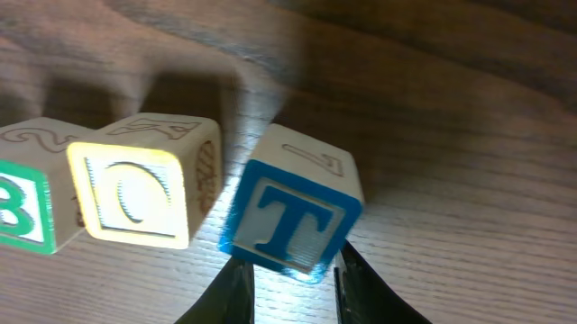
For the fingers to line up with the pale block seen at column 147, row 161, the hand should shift 3 centimeters left.
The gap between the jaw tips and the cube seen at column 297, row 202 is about 3 centimeters.
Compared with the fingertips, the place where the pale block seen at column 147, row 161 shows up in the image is higher.
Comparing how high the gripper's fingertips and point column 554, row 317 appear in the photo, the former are higher.
